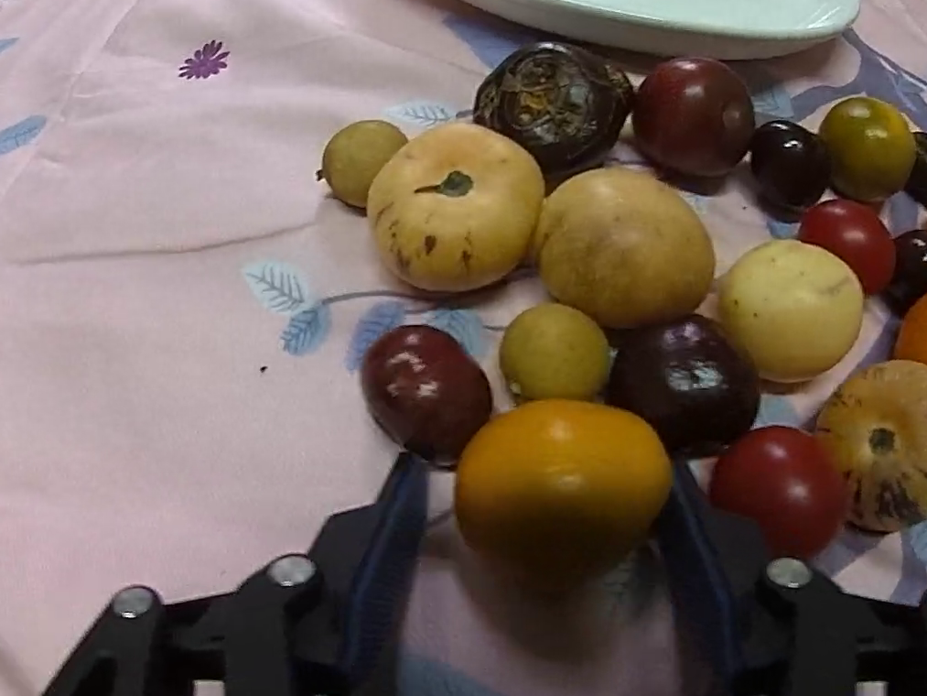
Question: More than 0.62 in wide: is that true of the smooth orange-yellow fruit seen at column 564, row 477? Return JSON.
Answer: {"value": true}

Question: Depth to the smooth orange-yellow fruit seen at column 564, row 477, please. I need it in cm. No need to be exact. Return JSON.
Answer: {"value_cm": 9}

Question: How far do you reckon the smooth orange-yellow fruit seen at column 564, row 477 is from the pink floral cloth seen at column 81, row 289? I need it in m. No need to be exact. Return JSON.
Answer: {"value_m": 0.16}

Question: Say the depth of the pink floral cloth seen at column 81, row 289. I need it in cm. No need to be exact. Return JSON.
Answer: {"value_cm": 14}

